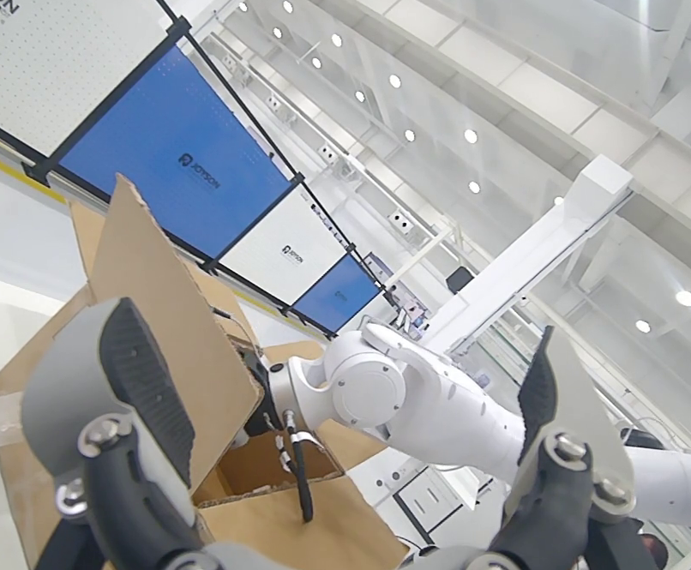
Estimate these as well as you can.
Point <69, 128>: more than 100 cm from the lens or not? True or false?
True
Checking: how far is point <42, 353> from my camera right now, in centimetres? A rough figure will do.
34
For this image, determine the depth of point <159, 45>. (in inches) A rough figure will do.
86
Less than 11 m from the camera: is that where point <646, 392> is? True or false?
True
